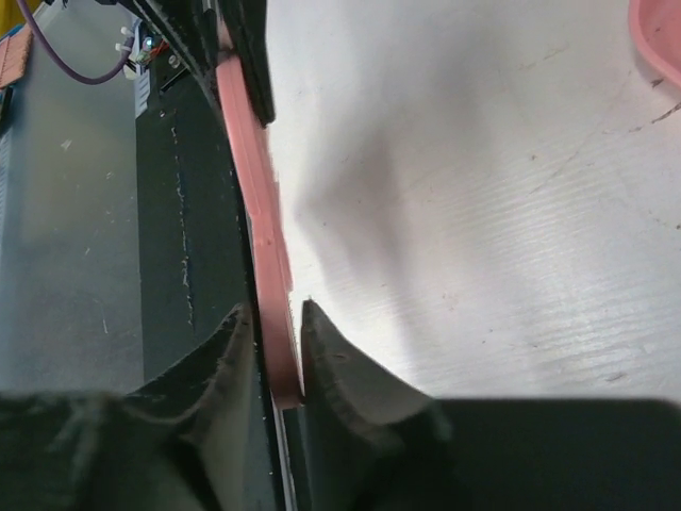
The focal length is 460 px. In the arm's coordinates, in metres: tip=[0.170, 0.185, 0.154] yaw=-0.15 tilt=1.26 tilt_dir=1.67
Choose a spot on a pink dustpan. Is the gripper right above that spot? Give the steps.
Pink dustpan: pixel (679, 27)
Spot straight below the gripper: (279, 315)
Offset right in the image ≈ 0.135 m
Offset up in the image ≈ 0.143 m
Image right, in the arm's axes = (cos(yaw), sin(yaw)) = (cos(-0.15), sin(-0.15)) = (0.989, -0.149)
Image up, in the arm's axes = (-sin(yaw), cos(yaw)) = (0.149, 0.989)
Move = offset right × image right + offset up × image up = 0.135 × (0.989, -0.149) + 0.143 × (0.149, 0.989) = (0.155, 0.121) m
Goal = tip + move = (0.170, 0.185) + (0.155, 0.121) = (0.325, 0.306) m
Distance to move = √(0.155² + 0.121²) = 0.197 m
Lined up (within 0.02 m)? 0.197 ≥ 0.02, so no
